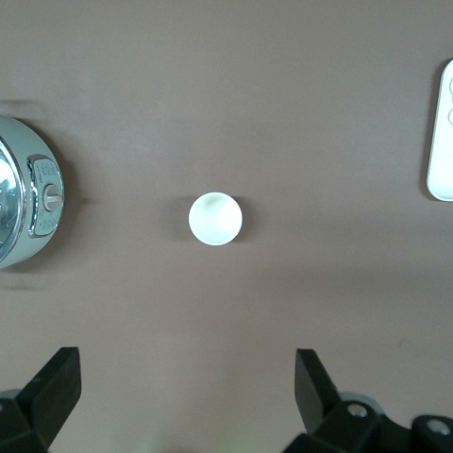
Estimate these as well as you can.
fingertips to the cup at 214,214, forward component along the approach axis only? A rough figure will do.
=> 37cm
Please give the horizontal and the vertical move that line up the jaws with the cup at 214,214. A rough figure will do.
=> 2cm to the right / 5cm up
